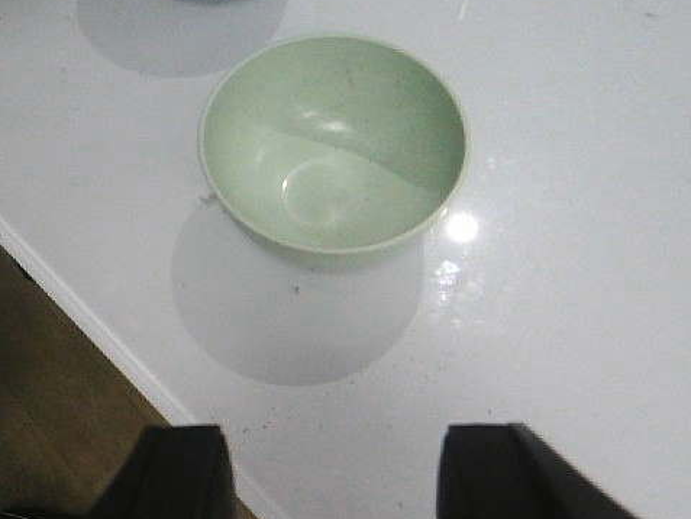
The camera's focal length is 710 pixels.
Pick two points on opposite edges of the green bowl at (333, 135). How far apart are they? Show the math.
Actual size ~ 13.1 cm
Opposite edges: (200, 144), (465, 144)
Size in the image = 465 - 200 = 265 px
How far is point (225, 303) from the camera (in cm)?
38.1
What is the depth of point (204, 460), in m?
0.10
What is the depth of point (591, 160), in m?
0.42
